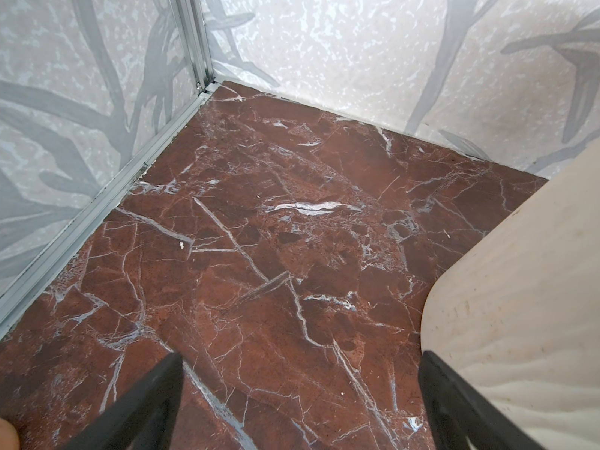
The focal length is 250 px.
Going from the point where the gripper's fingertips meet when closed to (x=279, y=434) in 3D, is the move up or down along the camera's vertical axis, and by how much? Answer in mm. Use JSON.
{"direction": "down", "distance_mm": 113}

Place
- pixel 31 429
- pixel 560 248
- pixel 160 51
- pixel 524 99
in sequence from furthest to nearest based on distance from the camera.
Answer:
pixel 160 51 → pixel 524 99 → pixel 31 429 → pixel 560 248

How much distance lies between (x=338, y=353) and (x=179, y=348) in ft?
0.49

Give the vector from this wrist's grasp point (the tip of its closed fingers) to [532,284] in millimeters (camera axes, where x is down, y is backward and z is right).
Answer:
(-21, -40, 125)

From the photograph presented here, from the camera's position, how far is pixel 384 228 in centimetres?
32.0

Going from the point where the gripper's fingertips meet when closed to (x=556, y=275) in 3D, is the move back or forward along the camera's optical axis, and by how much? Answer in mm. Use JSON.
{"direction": "forward", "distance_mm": 27}

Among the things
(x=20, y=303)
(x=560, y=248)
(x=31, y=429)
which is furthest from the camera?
(x=20, y=303)

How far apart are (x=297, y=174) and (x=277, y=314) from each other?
178 mm

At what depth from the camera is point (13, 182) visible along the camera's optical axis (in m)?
0.27

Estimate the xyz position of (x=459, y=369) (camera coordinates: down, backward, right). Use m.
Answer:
(0.101, -0.189, 0.120)

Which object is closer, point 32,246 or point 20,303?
point 20,303

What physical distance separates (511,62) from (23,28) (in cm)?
54.6

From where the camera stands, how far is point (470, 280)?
0.634 ft

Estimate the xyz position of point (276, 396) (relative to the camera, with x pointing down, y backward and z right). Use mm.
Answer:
(142, -223, -20)

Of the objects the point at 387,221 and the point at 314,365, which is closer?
the point at 314,365

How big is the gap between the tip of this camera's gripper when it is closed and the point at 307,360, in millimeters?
161

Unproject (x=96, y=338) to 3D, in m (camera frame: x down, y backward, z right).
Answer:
(0.098, -0.233, -0.189)

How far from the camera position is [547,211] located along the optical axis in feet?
0.46

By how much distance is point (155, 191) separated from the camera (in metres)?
0.32

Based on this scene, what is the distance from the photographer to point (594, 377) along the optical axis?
104mm

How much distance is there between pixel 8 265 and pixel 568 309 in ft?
1.60

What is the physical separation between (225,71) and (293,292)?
0.41m

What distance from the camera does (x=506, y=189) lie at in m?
0.37

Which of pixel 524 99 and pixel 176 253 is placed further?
pixel 524 99

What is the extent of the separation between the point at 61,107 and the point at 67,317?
0.730 ft

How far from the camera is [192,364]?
23.0 centimetres

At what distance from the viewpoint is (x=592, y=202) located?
11.3cm
